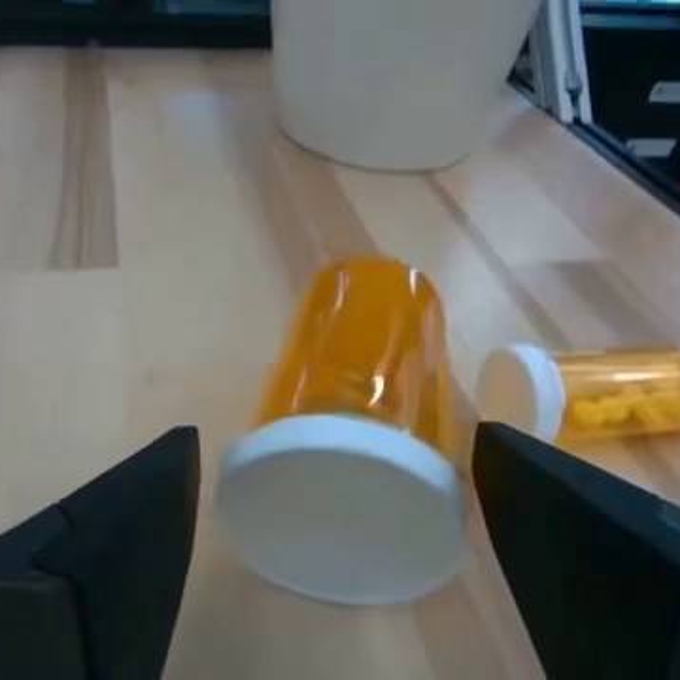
Euclidean distance, fingertips → the wide orange bottle located at column 339, row 493? Looks like 0.9 cm.
